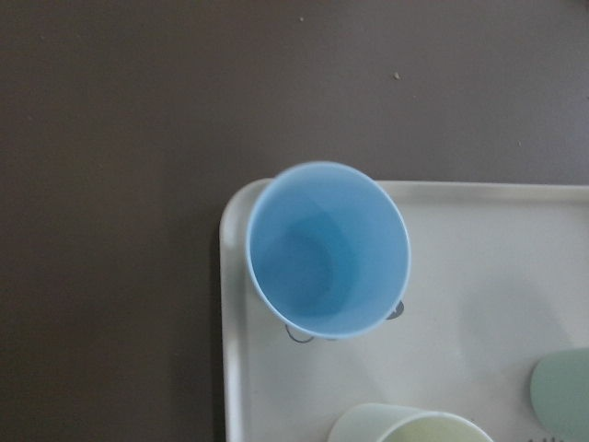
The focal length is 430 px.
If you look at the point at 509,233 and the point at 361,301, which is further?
the point at 509,233

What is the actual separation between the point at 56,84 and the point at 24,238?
98 millimetres

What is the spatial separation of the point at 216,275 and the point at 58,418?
11.1 centimetres

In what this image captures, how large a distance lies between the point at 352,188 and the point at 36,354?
192mm

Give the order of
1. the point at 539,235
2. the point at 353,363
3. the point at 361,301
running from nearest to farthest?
the point at 361,301, the point at 353,363, the point at 539,235

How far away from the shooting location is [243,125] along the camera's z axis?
11.15 inches

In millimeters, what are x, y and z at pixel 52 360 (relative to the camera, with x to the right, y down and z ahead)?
(-131, 74, 232)

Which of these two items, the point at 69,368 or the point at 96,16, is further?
the point at 96,16

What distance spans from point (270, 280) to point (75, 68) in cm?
18.1

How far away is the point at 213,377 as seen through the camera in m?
0.246

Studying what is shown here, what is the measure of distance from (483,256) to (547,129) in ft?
0.400

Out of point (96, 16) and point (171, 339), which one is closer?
point (171, 339)

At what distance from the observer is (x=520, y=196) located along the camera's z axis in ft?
1.021

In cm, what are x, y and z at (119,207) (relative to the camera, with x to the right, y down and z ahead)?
(-10.5, -1.0, 25.6)

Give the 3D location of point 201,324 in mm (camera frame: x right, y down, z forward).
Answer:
(-55, 59, 251)

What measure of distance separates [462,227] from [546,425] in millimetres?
137

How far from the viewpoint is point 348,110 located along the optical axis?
0.301 m

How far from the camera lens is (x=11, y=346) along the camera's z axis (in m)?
0.229

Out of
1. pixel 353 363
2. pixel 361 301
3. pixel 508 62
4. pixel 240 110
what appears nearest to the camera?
pixel 361 301

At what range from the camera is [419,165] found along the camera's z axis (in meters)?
0.302

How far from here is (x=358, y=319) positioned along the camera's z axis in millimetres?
214

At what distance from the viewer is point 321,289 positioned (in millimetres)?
268

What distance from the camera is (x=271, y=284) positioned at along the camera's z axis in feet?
0.857
